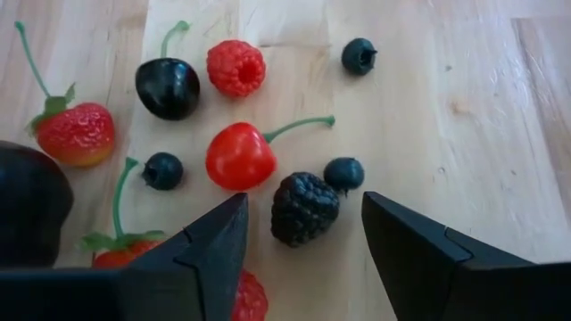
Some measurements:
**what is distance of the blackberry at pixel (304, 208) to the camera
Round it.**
Maybe 10 centimetres.

